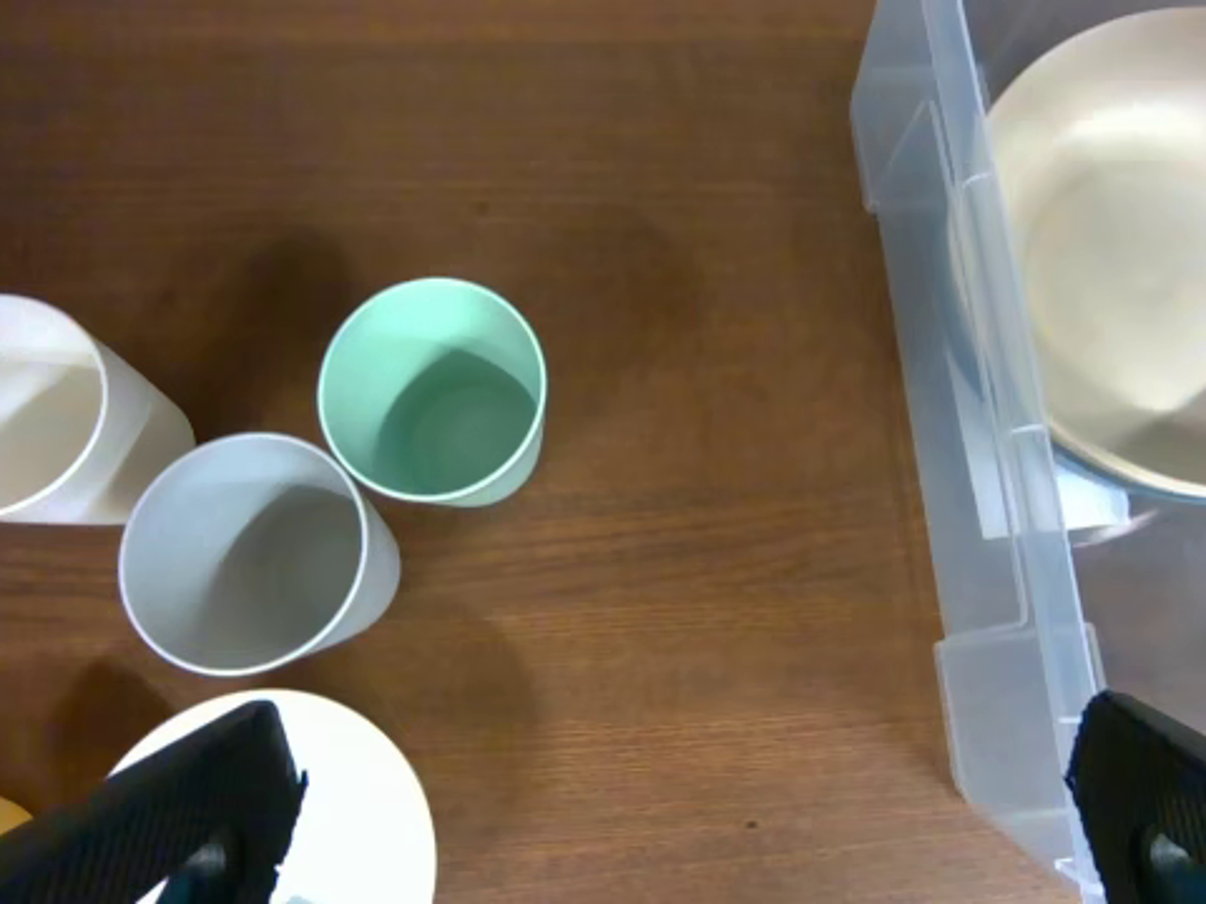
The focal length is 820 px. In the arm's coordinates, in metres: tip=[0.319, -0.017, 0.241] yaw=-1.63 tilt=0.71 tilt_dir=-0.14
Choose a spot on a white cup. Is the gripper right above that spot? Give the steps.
White cup: at (257, 543)
Where the gripper would land: (648, 685)
Error right in the picture ≈ -0.156 m
Error up in the picture ≈ 0.053 m
Picture right, in the arm's axes = (cos(yaw), sin(yaw)) = (cos(-1.63), sin(-1.63)) = (-0.059, -0.998)
Picture up, in the arm's axes = (-sin(yaw), cos(yaw)) = (0.998, -0.059)
Move = error right × picture right + error up × picture up = -0.156 × (-0.059, -0.998) + 0.053 × (0.998, -0.059) = (0.062, 0.153) m
Target = tip + move = (0.319, -0.017) + (0.062, 0.153) = (0.381, 0.136) m
Distance to move = √(0.062² + 0.153²) = 0.165 m
Lined up (within 0.02 m)? 0.165 ≥ 0.02, so no
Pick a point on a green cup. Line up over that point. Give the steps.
Green cup: at (430, 385)
Where the gripper would land: (648, 685)
Error right in the picture ≈ -0.094 m
Error up in the picture ≈ 0.123 m
Picture right, in the arm's axes = (cos(yaw), sin(yaw)) = (cos(-1.63), sin(-1.63)) = (-0.059, -0.998)
Picture up, in the arm's axes = (-sin(yaw), cos(yaw)) = (0.998, -0.059)
Move = error right × picture right + error up × picture up = -0.094 × (-0.059, -0.998) + 0.123 × (0.998, -0.059) = (0.128, 0.087) m
Target = tip + move = (0.319, -0.017) + (0.128, 0.087) = (0.447, 0.070) m
Distance to move = √(0.128² + 0.087²) = 0.155 m
Lined up before moving (within 0.02 m)? 0.155 ≥ 0.02, so no
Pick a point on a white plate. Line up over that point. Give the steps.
White plate: at (358, 862)
Where the gripper would land: (648, 685)
Error right in the picture ≈ -0.108 m
Error up in the picture ≈ -0.066 m
Picture right, in the arm's axes = (cos(yaw), sin(yaw)) = (cos(-1.63), sin(-1.63)) = (-0.059, -0.998)
Picture up, in the arm's axes = (-sin(yaw), cos(yaw)) = (0.998, -0.059)
Move = error right × picture right + error up × picture up = -0.108 × (-0.059, -0.998) + (-0.066) × (0.998, -0.059) = (-0.059, 0.112) m
Target = tip + move = (0.319, -0.017) + (-0.059, 0.112) = (0.260, 0.095) m
Distance to move = √((-0.059)² + 0.112²) = 0.127 m
Lined up before moving (within 0.02 m)? 0.127 ≥ 0.02, so no
